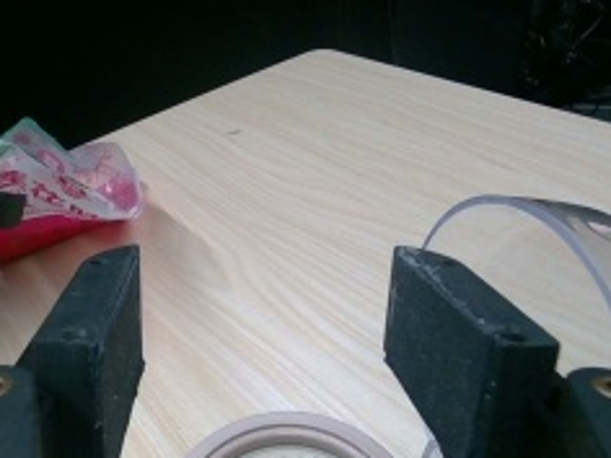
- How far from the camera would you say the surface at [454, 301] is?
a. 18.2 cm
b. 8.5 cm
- b
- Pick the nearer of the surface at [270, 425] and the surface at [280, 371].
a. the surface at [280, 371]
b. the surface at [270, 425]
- b
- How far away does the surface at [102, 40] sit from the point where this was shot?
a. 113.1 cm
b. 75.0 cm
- a
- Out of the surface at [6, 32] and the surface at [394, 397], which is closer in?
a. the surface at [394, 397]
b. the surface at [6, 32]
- a
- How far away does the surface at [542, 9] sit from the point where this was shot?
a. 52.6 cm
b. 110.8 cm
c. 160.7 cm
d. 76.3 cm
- c
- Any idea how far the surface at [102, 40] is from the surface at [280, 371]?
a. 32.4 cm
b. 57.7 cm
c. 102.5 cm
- c
